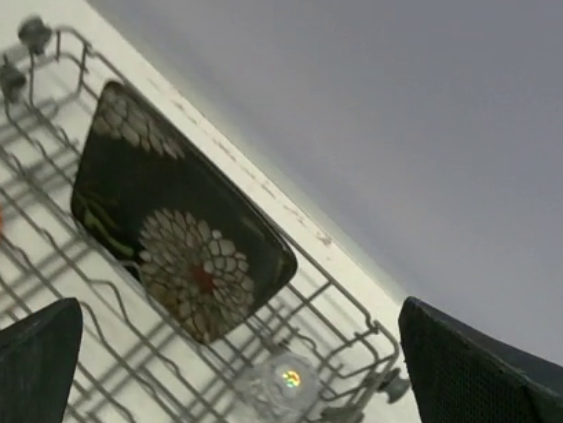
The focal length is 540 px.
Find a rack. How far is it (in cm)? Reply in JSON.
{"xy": [7, 116], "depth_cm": 54.7}
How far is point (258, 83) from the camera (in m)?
0.61
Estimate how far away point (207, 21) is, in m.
0.60
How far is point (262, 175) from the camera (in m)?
0.62
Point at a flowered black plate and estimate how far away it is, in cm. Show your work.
Position in the image: (204, 252)
Opposite edges: (88, 136), (258, 306)
Span in pixels = sqrt((258 - 88)**2 + (306 - 136)**2) = 240 px
Physical span ~ 19.2 cm
Distance from the camera = focal length * physical span / span in pixels = 540 * 19.2 / 240 = 43.2 cm
